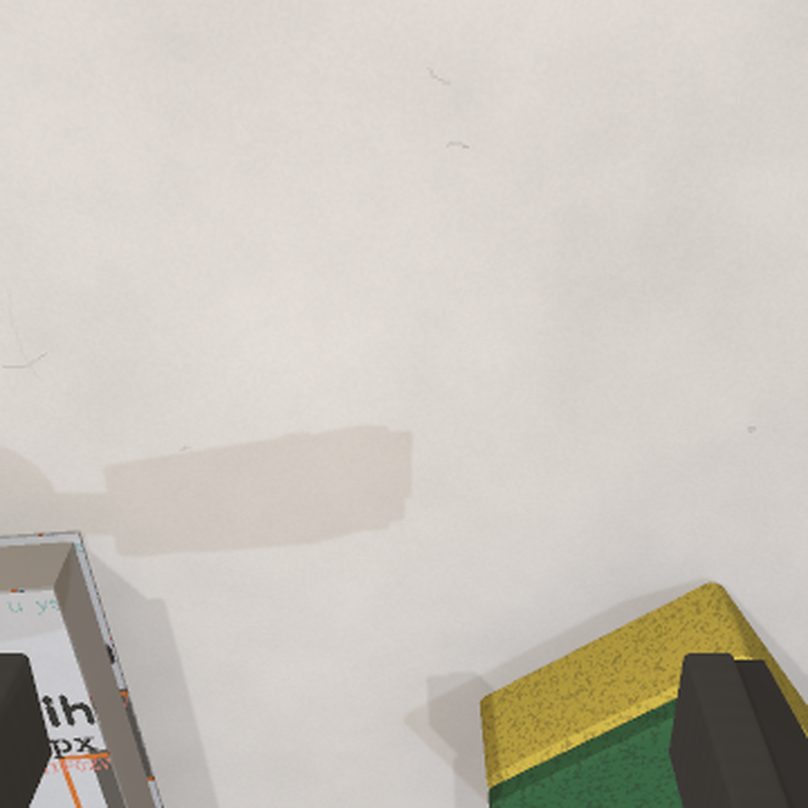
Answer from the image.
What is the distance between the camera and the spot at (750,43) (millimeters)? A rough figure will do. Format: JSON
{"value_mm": 165}
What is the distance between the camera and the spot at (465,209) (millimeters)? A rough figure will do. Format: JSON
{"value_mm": 178}
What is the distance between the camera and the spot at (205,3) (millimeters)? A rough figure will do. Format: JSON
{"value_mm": 159}
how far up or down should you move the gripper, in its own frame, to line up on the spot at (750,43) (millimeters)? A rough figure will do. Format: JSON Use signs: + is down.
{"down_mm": -72}
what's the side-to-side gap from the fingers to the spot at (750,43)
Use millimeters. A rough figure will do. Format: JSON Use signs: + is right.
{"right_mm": 62}
